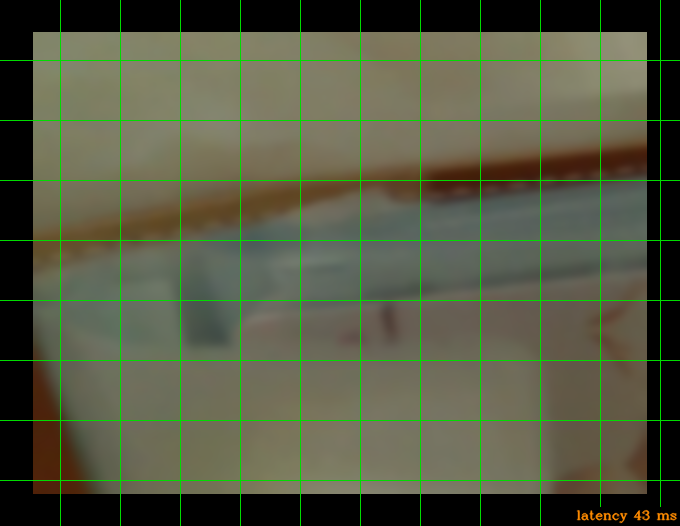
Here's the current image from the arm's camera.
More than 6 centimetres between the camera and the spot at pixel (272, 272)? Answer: yes
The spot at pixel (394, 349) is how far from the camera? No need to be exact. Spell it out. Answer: eight centimetres
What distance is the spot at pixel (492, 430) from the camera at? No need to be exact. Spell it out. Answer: nine centimetres
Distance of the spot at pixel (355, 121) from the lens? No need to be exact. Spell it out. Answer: eight centimetres
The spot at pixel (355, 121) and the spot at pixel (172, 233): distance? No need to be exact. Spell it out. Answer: two centimetres
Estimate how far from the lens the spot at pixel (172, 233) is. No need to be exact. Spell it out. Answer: eight centimetres
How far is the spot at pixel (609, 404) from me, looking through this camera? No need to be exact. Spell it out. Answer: eight centimetres
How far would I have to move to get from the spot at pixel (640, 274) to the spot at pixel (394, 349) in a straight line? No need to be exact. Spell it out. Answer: three centimetres
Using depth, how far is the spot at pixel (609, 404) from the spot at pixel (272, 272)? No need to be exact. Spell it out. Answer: four centimetres
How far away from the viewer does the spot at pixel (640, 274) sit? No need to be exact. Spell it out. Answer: eight centimetres
